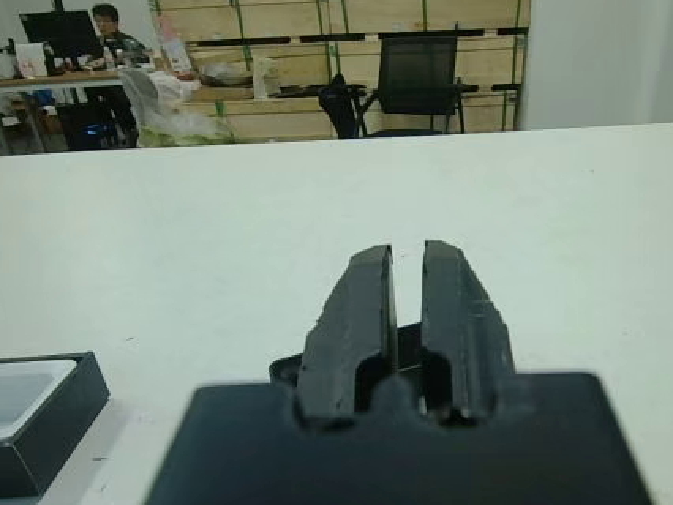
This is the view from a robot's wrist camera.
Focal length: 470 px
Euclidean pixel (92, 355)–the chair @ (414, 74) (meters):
2.38
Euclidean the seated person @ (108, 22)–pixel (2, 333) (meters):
3.89
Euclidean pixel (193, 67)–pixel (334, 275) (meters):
2.85
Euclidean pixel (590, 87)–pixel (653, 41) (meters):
0.35
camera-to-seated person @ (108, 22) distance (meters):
3.52
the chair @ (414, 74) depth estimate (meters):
2.33
